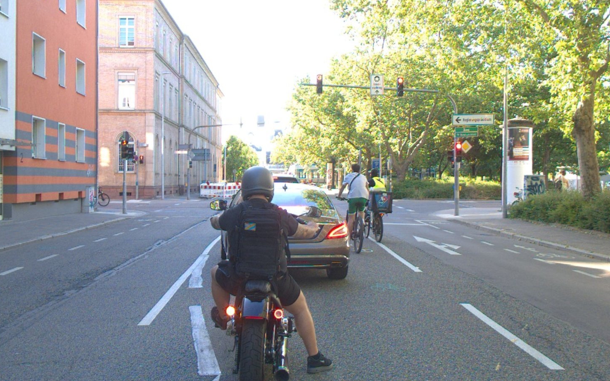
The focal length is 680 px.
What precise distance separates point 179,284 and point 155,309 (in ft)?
6.32

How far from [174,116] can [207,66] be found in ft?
65.7

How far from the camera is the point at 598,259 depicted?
14.2 meters

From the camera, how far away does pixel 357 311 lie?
805 centimetres

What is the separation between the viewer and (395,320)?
7504 mm

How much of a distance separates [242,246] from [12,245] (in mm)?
12204

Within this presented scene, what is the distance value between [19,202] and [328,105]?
55587 millimetres

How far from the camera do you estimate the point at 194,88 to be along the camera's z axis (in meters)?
67.5

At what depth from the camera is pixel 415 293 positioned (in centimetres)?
932

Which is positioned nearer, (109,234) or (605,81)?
(109,234)

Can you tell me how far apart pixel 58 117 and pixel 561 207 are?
18.1m

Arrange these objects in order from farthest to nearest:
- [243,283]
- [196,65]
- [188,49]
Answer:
[196,65], [188,49], [243,283]

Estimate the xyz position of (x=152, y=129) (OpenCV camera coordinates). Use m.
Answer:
(-10.75, -4.13, 47.84)

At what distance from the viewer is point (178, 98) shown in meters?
59.5

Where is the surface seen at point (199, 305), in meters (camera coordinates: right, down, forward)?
(-1.27, 1.33, 8.22)

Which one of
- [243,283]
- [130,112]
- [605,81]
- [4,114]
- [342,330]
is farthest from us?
[130,112]

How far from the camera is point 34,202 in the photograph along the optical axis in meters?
23.9

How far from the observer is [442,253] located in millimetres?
14717

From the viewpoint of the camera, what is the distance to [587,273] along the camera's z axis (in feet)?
39.0

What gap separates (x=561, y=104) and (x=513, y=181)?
10.6 m

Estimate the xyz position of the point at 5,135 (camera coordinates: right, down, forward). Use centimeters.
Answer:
(-923, -161, 2078)

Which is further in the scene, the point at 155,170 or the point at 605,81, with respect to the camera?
the point at 155,170

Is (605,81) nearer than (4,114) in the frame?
No
